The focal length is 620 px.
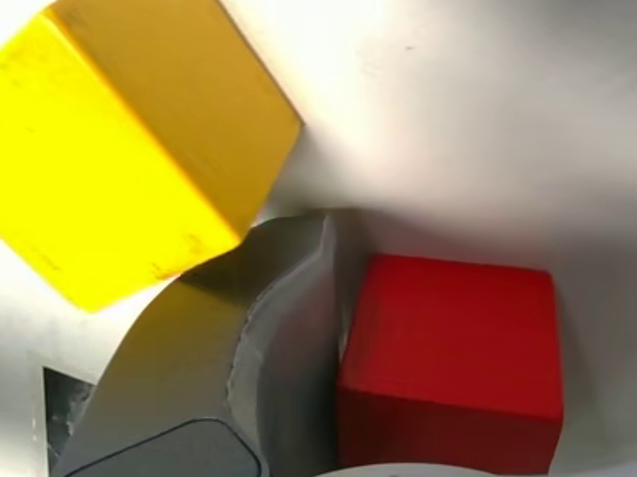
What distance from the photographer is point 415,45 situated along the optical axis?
11.0 centimetres

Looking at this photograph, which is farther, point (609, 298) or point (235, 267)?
point (609, 298)

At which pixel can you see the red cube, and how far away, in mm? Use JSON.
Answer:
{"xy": [449, 360], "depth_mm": 111}

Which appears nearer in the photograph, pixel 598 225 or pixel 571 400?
pixel 598 225

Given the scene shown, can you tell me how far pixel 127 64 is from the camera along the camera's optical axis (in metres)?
0.09

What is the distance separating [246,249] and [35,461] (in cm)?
19.4

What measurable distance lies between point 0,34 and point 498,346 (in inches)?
4.58

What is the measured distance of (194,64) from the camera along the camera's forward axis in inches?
3.96

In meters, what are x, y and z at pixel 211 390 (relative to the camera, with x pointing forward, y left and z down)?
(0.078, 0.014, 0.020)

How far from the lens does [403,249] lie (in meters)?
0.14

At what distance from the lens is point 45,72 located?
8.4cm

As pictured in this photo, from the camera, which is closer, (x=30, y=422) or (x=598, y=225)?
(x=598, y=225)

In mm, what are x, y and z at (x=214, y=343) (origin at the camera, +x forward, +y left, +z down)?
(86, 14, 15)

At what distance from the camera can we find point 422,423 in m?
0.11

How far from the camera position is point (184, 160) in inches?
3.56

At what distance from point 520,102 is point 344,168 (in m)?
0.04

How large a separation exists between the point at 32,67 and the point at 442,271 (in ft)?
0.28

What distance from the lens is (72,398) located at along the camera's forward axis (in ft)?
0.69
